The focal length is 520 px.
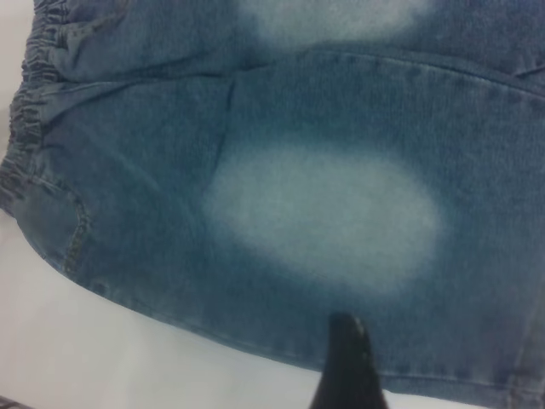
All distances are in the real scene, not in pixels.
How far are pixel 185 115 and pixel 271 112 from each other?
0.256 ft

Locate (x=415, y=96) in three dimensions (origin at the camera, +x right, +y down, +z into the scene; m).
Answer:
(0.098, -0.074, 0.345)

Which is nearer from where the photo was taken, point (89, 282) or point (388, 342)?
point (388, 342)

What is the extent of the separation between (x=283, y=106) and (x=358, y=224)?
0.11 m

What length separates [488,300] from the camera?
32.0cm

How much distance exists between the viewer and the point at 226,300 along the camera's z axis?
39.5 centimetres

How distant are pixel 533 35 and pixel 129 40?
0.33 m

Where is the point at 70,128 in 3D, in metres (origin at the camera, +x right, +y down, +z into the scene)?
(-0.182, -0.075, 0.481)

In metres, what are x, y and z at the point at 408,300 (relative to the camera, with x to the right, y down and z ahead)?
(0.090, 0.059, 0.336)

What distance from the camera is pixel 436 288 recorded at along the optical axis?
1.087ft

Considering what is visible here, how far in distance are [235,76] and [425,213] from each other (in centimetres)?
18.5

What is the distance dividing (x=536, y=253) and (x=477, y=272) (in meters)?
0.04

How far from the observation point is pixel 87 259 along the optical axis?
0.46 meters

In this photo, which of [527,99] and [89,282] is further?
[89,282]

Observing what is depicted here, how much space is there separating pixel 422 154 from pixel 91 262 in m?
0.29

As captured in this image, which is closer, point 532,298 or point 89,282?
point 532,298

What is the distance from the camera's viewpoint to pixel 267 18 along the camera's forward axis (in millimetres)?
416

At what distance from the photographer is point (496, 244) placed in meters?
0.32

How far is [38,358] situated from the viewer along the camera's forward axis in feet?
1.57

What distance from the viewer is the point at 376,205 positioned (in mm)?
353

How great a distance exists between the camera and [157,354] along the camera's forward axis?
1.390 feet
